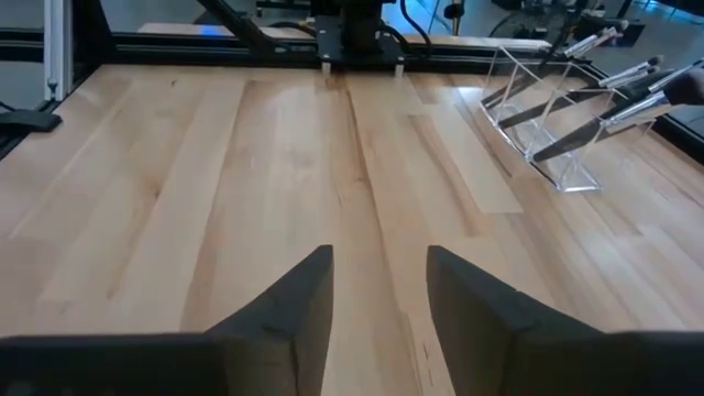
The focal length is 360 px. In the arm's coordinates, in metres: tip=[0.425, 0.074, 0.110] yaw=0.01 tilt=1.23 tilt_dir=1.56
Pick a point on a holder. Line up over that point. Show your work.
Holder: pixel (540, 131)
Going straight down, the gripper lands: below the picture
Error right in the picture ≈ 0.199 m
Error up in the picture ≈ 0.269 m
Picture right, in the arm's axes = (cos(yaw), sin(yaw)) = (cos(0.01), sin(0.01)) = (1.000, 0.010)
Picture up, in the arm's axes = (-sin(yaw), cos(yaw)) = (-0.010, 1.000)
Move = error right × picture right + error up × picture up = 0.199 × (1.000, 0.010) + 0.269 × (-0.010, 1.000) = (0.196, 0.271) m
Goal = tip + move = (0.425, 0.074) + (0.196, 0.271) = (0.621, 0.345) m
Distance to move = √(0.196² + 0.271²) = 0.334 m
Lined up before the move (within 0.02 m)? 0.334 ≥ 0.02, so no
